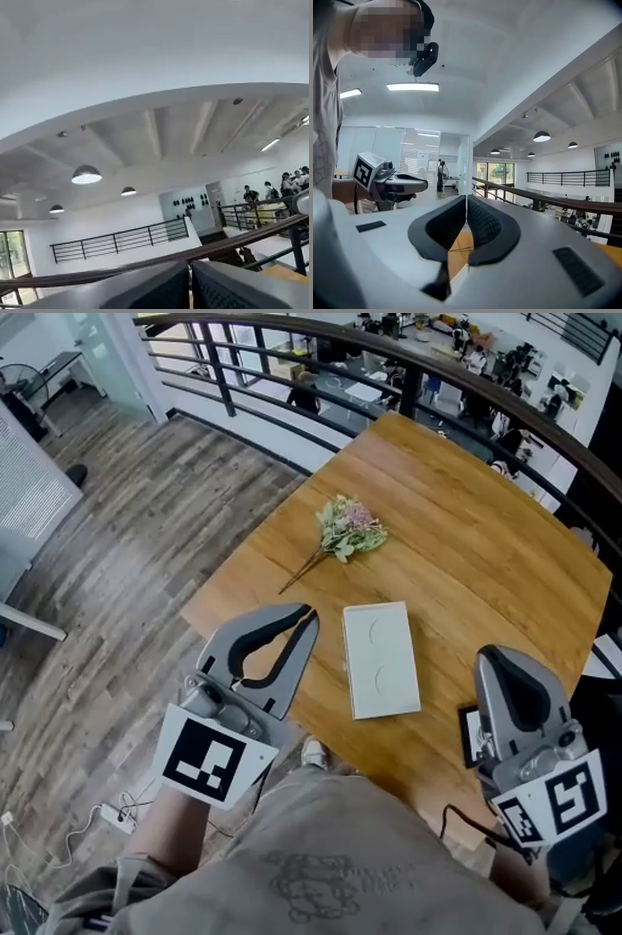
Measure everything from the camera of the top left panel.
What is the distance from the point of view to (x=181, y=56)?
1.36 meters

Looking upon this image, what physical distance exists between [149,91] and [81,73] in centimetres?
64.2

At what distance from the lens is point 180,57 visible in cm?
136.0

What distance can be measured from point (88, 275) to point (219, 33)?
224.7cm

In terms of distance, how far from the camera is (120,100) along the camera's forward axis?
1.30 metres

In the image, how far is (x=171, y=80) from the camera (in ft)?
4.29

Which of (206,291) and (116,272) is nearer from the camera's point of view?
(206,291)

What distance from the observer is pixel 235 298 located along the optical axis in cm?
5.4

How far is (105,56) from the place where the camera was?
142.9cm

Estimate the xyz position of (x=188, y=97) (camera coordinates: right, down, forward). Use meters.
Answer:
(0.268, -0.485, 1.387)

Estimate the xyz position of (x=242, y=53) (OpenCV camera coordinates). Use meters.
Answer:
(0.756, -0.968, 1.342)

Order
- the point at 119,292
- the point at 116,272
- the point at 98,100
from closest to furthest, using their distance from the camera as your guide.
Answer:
1. the point at 119,292
2. the point at 116,272
3. the point at 98,100

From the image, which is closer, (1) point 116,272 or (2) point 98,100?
(1) point 116,272

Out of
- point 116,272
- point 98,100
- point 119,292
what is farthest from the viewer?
point 98,100

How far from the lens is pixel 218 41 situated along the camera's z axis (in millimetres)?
1378

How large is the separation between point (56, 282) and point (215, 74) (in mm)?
1948

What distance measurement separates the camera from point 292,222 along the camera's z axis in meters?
0.89

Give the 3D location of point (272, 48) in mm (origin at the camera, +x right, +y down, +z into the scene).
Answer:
(1117, -1127, 1344)

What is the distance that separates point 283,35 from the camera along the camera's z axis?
1.37 m

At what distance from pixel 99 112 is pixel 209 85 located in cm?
89.7

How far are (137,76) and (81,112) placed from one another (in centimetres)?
51.7

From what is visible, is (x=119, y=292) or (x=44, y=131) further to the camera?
(x=44, y=131)

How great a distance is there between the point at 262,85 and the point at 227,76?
1.218 ft
